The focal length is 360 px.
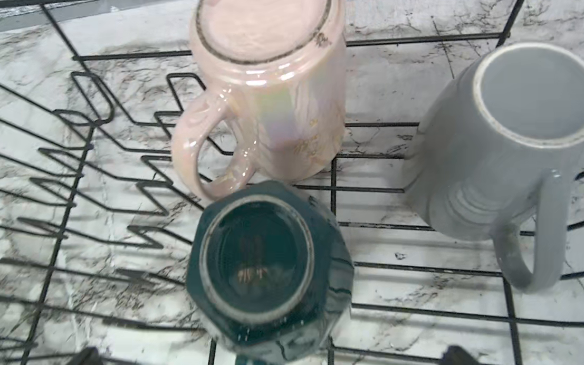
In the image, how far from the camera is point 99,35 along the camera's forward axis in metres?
0.391

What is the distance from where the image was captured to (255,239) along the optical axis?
14.3cm

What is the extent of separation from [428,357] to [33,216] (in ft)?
1.158

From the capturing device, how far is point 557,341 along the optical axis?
241 mm

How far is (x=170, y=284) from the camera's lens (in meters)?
0.284

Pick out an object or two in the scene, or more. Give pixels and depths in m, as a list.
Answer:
- dark teal mug (265, 269): 0.139 m
- grey mug (507, 137): 0.156 m
- pale pink mug (269, 72): 0.166 m

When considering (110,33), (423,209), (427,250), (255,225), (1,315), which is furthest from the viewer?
(110,33)

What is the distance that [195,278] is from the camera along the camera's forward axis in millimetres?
143

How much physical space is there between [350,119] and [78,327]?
27.8 centimetres

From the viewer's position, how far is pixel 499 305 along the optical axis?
0.251 meters

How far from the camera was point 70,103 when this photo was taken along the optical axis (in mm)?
363

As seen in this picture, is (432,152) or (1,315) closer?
(432,152)

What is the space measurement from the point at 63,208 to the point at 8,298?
0.272ft

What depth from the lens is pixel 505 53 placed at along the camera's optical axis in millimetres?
168

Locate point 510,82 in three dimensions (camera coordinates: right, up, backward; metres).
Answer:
(0.098, 0.043, -0.165)

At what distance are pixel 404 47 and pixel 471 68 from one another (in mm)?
172

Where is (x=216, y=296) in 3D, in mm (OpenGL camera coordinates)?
(-30, -41, -138)

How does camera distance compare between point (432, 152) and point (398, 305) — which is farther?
point (398, 305)
